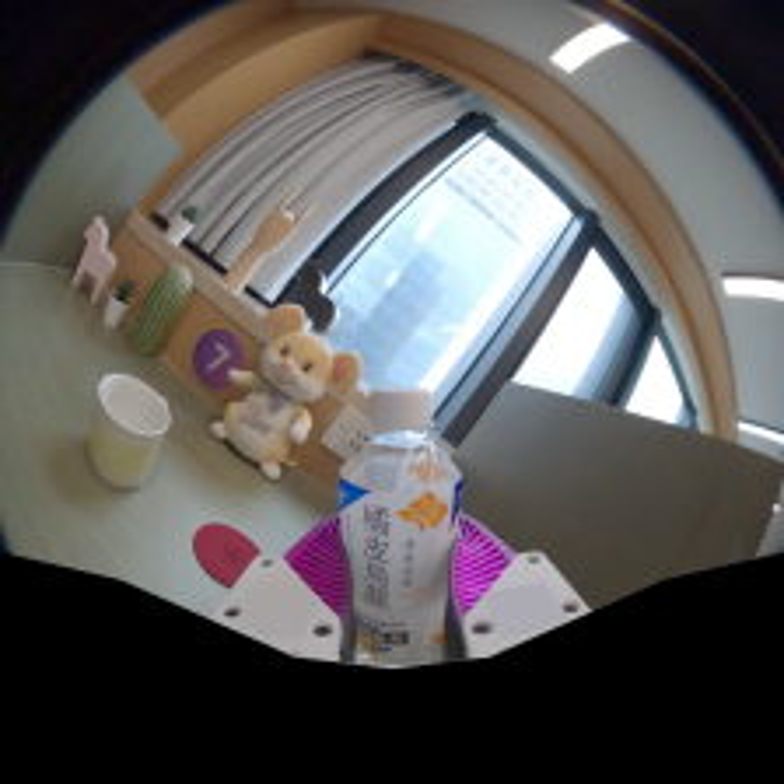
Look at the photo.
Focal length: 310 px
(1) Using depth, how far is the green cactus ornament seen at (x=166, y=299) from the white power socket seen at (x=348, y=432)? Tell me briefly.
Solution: Around 17.3 inches.
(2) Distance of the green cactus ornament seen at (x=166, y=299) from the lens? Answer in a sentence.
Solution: The green cactus ornament seen at (x=166, y=299) sits about 16.6 inches away.
